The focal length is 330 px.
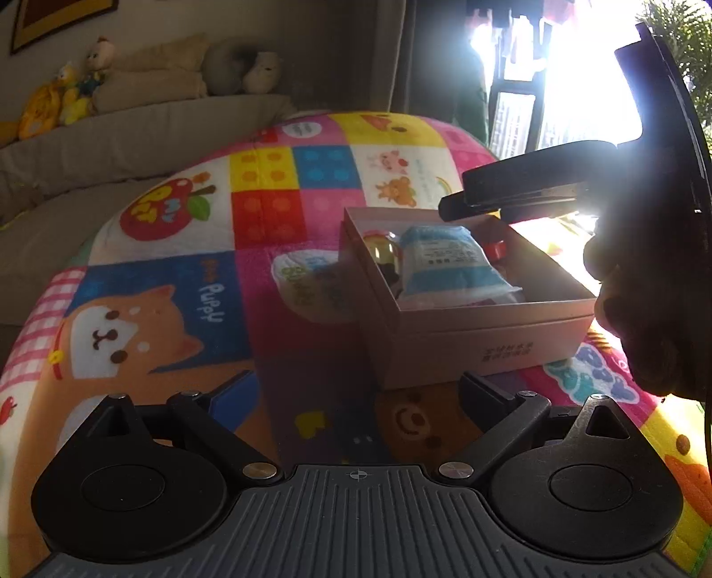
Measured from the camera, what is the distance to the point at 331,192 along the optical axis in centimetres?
48.3

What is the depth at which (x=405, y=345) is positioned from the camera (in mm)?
211

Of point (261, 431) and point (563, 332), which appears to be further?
point (563, 332)

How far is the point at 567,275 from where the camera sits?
28.2 cm

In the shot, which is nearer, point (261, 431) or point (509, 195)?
point (509, 195)

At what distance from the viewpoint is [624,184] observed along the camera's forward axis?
0.369ft

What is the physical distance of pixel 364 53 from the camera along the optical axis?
0.832 metres

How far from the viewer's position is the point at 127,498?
0.043 metres

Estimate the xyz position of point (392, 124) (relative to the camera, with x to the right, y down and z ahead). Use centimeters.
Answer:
(7.1, -33.7, 60.1)

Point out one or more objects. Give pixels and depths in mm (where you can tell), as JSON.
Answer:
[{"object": "colourful play mat", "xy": [178, 267], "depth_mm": 348}, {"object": "pale cardboard box", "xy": [481, 343], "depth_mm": 226}, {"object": "red round lid", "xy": [494, 249]}, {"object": "blue tissue pack", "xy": [450, 267], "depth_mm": 250}]

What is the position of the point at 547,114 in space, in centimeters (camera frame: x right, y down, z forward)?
(161.1, -152.3, 218.2)

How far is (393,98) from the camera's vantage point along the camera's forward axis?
79.8 centimetres

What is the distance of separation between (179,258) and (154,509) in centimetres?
38.1

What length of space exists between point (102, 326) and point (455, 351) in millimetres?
312

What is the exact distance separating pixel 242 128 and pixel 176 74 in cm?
37.2

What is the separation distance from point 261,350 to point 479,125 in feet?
5.112

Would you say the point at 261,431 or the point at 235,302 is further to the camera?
the point at 235,302

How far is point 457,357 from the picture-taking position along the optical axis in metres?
0.230
